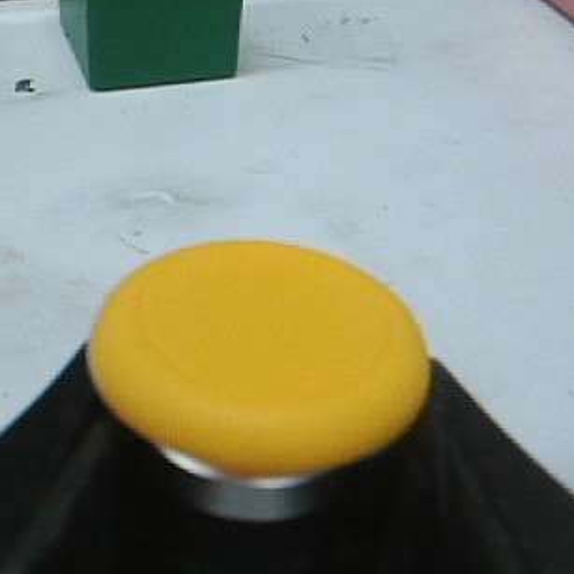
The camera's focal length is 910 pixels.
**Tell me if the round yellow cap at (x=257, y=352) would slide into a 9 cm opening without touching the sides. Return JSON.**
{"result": true}

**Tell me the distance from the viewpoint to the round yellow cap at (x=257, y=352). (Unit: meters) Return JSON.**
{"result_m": 0.102}

